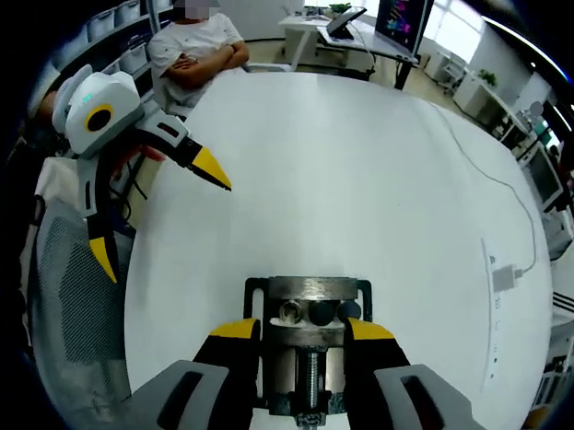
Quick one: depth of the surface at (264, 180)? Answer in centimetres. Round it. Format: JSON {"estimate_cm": 26}
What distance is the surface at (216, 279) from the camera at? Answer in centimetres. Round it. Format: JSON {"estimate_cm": 20}
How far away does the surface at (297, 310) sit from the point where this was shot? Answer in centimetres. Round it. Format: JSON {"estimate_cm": 15}
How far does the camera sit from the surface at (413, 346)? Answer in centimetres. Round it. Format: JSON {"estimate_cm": 16}
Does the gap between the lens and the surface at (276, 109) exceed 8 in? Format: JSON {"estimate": true}
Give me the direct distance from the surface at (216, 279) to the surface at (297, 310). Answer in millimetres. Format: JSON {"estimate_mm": 105}
